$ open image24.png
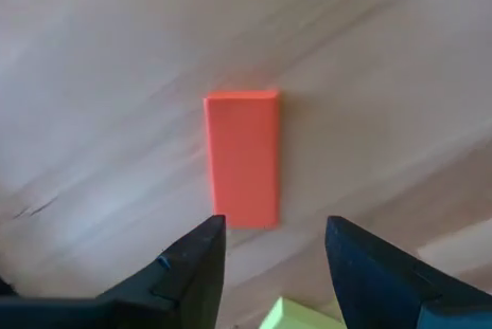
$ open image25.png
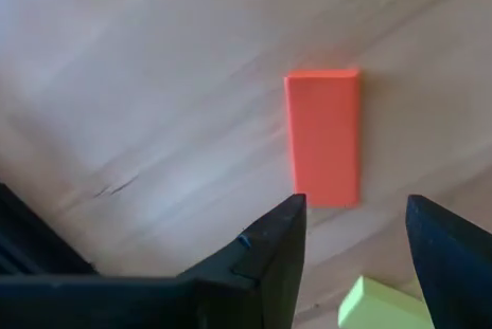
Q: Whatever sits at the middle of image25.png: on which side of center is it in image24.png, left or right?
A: Left.
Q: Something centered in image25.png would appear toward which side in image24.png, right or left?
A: Left.
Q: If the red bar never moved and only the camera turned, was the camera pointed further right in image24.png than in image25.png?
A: Yes.
